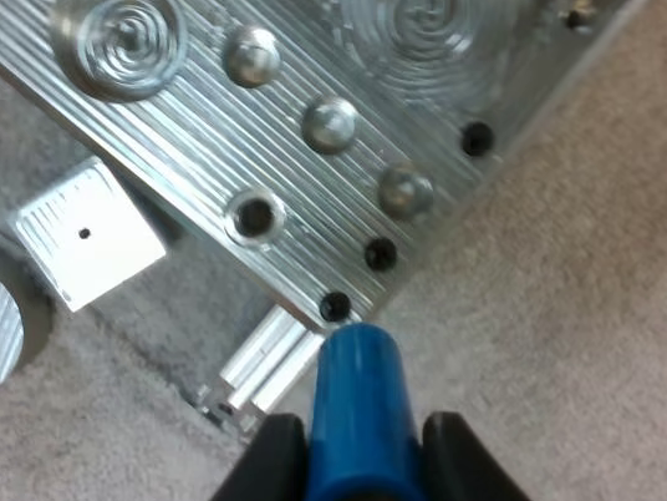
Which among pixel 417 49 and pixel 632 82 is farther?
pixel 632 82

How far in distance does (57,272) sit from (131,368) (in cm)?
5.2

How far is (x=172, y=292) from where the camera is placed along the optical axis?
288 millimetres

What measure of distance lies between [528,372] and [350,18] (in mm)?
153

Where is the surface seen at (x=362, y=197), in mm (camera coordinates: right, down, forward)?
(9, -16, 232)

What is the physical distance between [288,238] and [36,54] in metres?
0.091

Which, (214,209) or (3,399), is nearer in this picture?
(214,209)

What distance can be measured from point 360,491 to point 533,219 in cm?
21.1

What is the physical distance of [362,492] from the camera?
9.7cm

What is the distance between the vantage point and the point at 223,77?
0.226 m

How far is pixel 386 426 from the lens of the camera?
0.112 m

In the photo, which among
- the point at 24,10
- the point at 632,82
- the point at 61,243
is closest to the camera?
the point at 24,10

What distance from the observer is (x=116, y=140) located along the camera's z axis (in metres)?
0.227

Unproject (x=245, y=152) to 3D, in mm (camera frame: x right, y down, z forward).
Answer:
(-27, -30, 229)

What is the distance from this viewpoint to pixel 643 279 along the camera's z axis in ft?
0.963

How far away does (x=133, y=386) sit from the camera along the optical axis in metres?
0.291

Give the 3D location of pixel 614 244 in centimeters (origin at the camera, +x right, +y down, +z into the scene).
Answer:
(10.7, -0.2, 29.2)

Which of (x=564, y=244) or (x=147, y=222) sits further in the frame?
(x=564, y=244)

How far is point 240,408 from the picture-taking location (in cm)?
27.7

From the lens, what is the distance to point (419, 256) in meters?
0.234

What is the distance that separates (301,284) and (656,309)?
0.484ft

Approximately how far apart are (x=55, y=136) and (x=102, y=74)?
64mm

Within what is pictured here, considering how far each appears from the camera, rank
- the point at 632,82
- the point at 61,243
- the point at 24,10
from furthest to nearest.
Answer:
the point at 632,82, the point at 61,243, the point at 24,10
